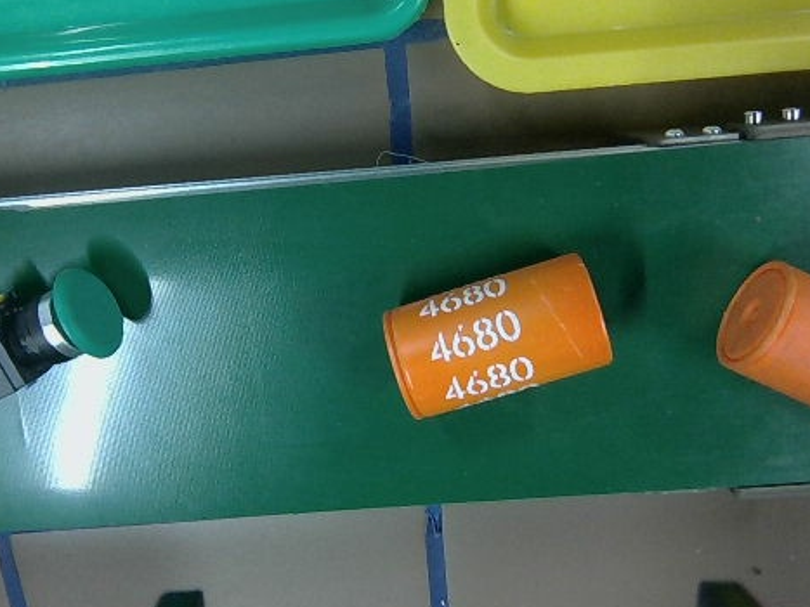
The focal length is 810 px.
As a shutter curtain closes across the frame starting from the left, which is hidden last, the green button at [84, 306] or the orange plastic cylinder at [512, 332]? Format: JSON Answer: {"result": "the orange plastic cylinder"}
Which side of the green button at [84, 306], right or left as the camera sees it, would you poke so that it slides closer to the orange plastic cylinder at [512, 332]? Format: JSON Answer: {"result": "left"}
